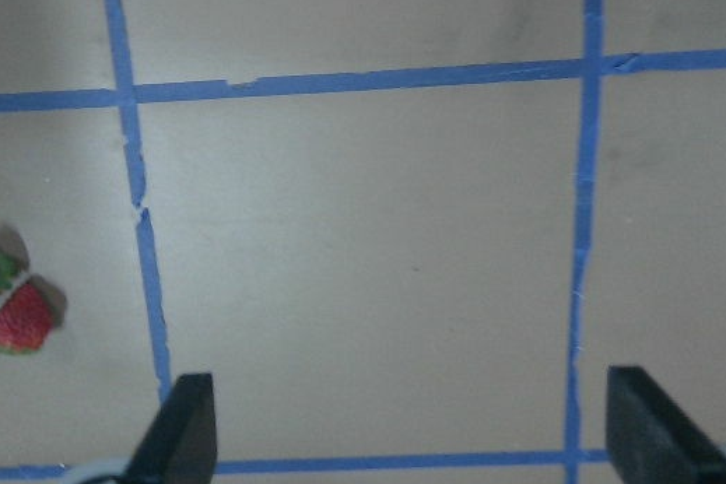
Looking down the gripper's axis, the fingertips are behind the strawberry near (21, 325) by 19 centimeters.
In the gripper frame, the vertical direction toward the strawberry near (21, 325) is down.
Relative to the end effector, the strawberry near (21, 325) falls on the left.
